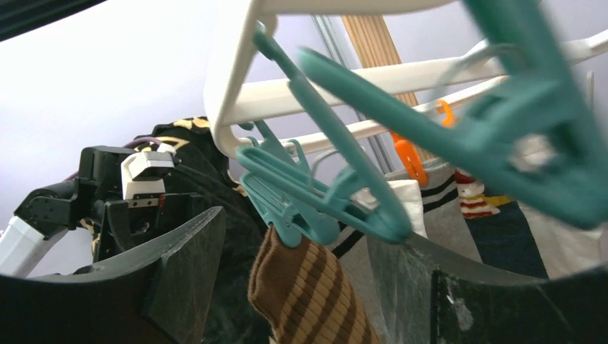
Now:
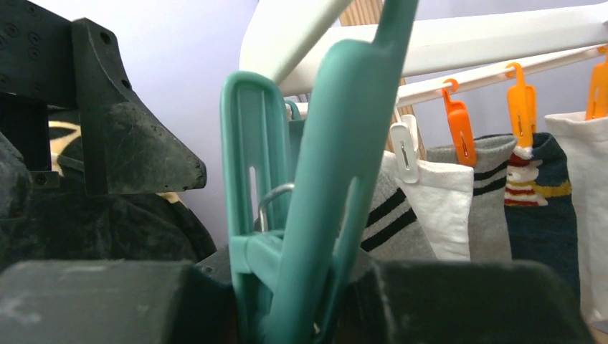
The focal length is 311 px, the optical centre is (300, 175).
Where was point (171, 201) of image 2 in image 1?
[243, 194]
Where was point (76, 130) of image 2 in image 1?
[179, 142]
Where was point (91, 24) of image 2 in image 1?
moved
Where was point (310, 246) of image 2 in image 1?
moved
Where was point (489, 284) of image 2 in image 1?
on the gripper
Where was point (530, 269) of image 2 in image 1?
on the gripper
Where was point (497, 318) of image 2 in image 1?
on the gripper
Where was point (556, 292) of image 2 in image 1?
on the gripper
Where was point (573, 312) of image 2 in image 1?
on the gripper
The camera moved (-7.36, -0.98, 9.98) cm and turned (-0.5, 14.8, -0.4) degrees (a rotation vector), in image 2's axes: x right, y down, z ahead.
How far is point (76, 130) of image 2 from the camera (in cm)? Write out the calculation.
Same point in image 1: (179, 142)
Lens distortion: small
With the camera's turn undone = (179, 142) rotated by (0.5, -14.8, 0.4) degrees = (74, 133)
Disparity in y = 133 - 130 = 3 px, too small to triangulate
Estimated depth: about 46.5 cm
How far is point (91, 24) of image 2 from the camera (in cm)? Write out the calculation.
Same point in image 1: it moved, so can't triangulate
Estimated depth: about 17.1 cm
